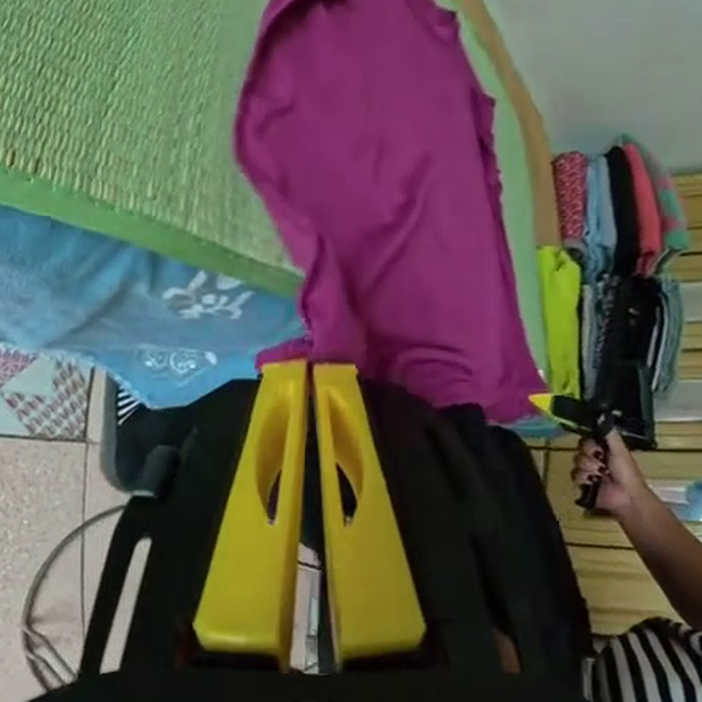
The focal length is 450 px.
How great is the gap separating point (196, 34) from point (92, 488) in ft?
2.233

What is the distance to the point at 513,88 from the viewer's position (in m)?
0.976

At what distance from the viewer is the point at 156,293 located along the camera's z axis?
22.3 cm

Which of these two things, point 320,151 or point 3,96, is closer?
point 3,96

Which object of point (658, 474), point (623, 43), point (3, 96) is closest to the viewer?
point (3, 96)

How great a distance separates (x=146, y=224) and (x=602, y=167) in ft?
4.744

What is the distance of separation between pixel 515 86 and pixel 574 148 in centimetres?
50.6

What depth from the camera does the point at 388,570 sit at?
6.9 centimetres

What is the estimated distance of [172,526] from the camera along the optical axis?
0.073 meters

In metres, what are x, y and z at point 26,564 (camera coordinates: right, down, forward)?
(-0.498, 0.326, 0.522)

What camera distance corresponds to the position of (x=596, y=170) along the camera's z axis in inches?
47.61

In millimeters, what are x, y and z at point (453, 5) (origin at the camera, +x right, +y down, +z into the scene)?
(192, -611, 650)

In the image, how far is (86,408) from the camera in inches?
25.16

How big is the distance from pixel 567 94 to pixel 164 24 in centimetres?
134.4

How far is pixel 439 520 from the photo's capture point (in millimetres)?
79

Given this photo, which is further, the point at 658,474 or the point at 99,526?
the point at 658,474

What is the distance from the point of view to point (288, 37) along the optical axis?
0.859ft

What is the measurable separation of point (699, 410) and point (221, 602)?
169.8cm

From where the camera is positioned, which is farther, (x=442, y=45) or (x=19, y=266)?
(x=442, y=45)

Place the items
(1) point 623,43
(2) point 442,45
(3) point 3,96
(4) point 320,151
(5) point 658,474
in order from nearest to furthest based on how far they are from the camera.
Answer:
(3) point 3,96, (4) point 320,151, (2) point 442,45, (1) point 623,43, (5) point 658,474

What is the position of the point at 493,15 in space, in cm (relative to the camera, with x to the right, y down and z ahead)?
(36.4, -82.8, 90.2)

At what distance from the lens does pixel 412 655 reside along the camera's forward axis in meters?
0.059

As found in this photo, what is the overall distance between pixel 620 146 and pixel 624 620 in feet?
4.969
